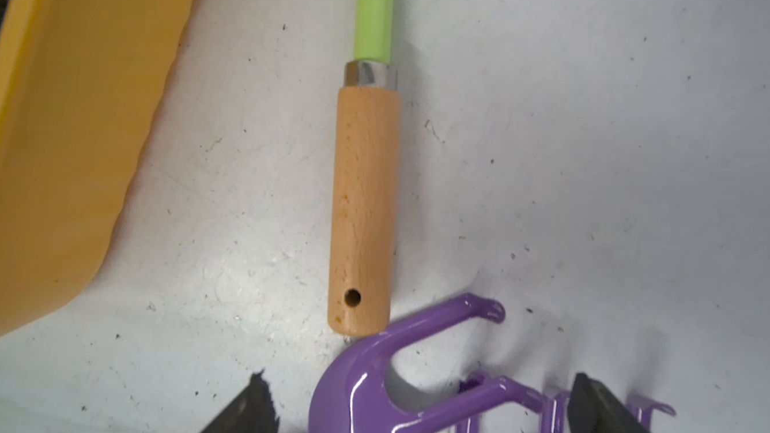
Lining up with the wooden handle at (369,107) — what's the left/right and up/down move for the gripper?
left: 0.020 m, up: 0.051 m
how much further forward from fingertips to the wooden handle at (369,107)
0.062 m
